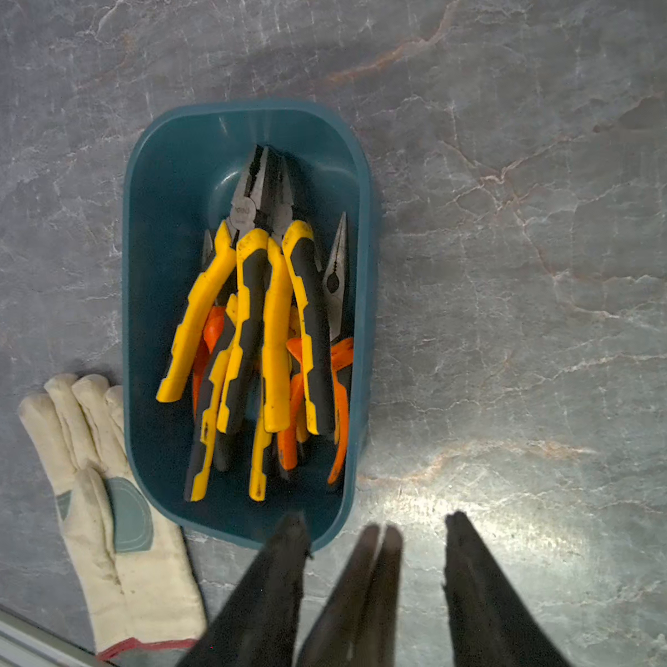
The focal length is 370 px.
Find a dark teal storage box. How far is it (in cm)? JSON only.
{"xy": [192, 149], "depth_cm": 24.6}
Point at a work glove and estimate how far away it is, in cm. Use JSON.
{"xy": [125, 545], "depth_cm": 34.0}
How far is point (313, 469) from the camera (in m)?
0.274
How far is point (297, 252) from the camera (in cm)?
23.3
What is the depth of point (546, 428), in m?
0.236
